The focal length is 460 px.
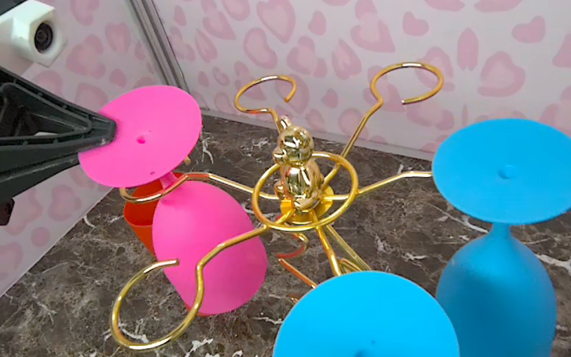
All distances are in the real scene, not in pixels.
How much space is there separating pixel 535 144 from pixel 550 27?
376 mm

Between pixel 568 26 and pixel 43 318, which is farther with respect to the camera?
pixel 43 318

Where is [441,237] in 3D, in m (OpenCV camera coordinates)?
(0.207, 0.074, 0.600)

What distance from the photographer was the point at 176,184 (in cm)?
33.5

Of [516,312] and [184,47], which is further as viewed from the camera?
[184,47]

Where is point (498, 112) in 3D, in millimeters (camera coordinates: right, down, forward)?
(301, -85, 644)

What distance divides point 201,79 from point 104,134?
0.70 meters

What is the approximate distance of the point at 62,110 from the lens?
28.8 centimetres

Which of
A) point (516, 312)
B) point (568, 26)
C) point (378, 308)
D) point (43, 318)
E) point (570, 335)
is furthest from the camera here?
point (43, 318)

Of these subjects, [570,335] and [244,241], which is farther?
[570,335]

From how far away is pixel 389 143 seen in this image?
30.54 inches

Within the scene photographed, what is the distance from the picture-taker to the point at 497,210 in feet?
0.73

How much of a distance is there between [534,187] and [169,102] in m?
0.21

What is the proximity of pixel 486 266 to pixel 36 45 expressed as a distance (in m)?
0.33

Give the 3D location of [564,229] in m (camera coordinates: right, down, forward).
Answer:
(0.350, 0.060, 0.562)

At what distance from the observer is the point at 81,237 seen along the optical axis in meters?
0.78

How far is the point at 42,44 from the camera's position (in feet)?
1.12

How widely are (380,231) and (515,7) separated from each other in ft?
1.01

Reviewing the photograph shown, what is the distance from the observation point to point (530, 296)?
10.22 inches

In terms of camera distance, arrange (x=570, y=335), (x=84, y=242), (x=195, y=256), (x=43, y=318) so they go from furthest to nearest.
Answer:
(x=84, y=242) > (x=43, y=318) > (x=570, y=335) > (x=195, y=256)

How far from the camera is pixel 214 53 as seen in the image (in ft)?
2.92

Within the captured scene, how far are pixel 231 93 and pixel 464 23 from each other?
18.75 inches

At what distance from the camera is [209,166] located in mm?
835
